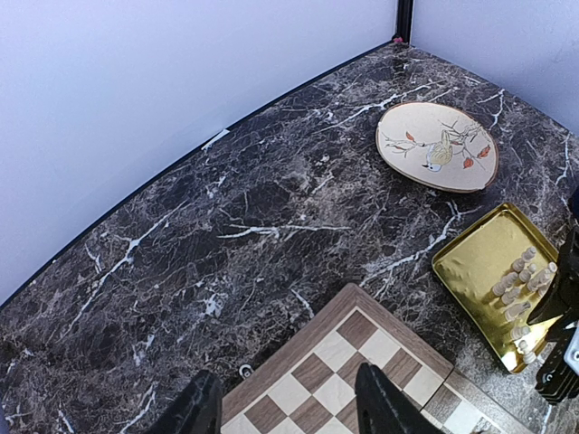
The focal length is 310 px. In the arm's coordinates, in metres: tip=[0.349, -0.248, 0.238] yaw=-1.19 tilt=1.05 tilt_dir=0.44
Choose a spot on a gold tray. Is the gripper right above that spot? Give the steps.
Gold tray: pixel (477, 258)
Going straight down, the gripper lands at: (312, 402)
Offset right in the image ≈ 0.212 m
Offset up in the image ≈ 0.142 m
Image right, in the arm's axes = (cos(yaw), sin(yaw)) = (cos(-1.19), sin(-1.19)) = (0.372, -0.928)
Image up, in the arm's axes = (-sin(yaw), cos(yaw)) = (0.928, 0.372)
Move = offset right × image right + offset up × image up = 0.212 × (0.372, -0.928) + 0.142 × (0.928, 0.372) = (0.211, -0.144) m
New position = tip + move = (0.349, -0.248) + (0.211, -0.144) = (0.560, -0.392) m
Distance to move = √(0.211² + (-0.144)²) = 0.255 m
Lined up (within 0.02 m)? 0.255 ≥ 0.02, so no
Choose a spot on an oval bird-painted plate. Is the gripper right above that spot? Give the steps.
Oval bird-painted plate: pixel (431, 142)
Going straight down, the gripper lands at: (312, 402)
Offset right in the image ≈ 0.205 m
Offset up in the image ≈ 0.339 m
Image right, in the arm's axes = (cos(yaw), sin(yaw)) = (cos(-1.19), sin(-1.19)) = (0.372, -0.928)
Image up, in the arm's axes = (-sin(yaw), cos(yaw)) = (0.928, 0.372)
Move = offset right × image right + offset up × image up = 0.205 × (0.372, -0.928) + 0.339 × (0.928, 0.372) = (0.391, -0.064) m
New position = tip + move = (0.349, -0.248) + (0.391, -0.064) = (0.740, -0.312) m
Distance to move = √(0.391² + (-0.064)²) = 0.396 m
Lined up (within 0.02 m)? 0.396 ≥ 0.02, so no
